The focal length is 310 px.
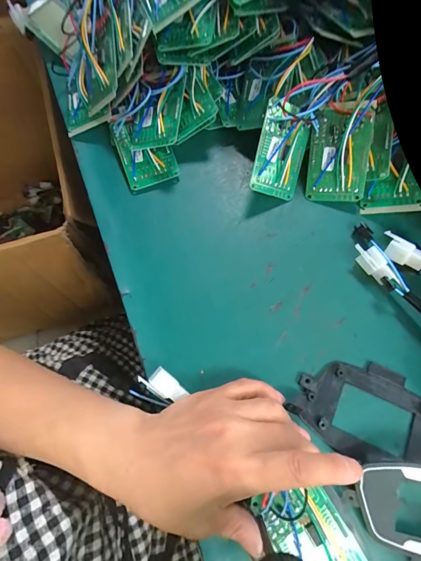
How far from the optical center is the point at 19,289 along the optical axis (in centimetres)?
44.3

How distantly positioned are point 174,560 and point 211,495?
26.7cm

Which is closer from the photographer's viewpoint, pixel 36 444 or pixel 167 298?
pixel 36 444

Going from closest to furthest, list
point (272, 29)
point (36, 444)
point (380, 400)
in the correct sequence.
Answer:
point (36, 444) < point (380, 400) < point (272, 29)

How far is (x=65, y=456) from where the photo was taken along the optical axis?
0.19 metres

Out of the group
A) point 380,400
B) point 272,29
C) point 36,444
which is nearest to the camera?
point 36,444

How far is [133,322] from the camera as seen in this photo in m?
0.26

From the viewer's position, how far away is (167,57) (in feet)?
0.90

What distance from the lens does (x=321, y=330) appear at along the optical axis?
9.97 inches

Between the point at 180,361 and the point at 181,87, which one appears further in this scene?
the point at 181,87

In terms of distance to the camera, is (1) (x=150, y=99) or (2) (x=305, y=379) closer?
(2) (x=305, y=379)

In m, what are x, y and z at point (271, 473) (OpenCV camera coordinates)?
(0.033, 0.105, 0.168)

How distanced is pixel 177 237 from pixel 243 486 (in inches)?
7.54

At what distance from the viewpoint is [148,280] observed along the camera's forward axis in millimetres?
271

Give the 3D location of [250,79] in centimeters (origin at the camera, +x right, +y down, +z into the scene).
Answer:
(3.8, -19.2, 29.5)

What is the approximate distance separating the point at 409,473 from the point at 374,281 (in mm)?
140

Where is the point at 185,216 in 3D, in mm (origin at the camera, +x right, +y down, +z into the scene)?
(-23, -58, 282)

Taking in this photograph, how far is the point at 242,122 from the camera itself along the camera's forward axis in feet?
0.97

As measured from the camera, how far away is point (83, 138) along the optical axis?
12.16 inches

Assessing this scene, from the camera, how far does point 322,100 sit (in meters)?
0.26

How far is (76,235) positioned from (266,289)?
0.29 metres

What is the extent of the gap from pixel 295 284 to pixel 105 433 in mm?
182

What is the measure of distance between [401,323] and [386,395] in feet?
0.20
